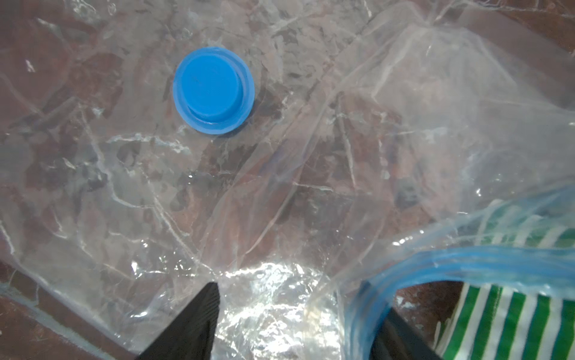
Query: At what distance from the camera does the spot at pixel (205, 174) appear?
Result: Estimated at 0.138 m.
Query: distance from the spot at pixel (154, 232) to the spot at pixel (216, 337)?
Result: It's about 0.082 m.
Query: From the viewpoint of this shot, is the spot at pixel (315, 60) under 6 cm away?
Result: Nope
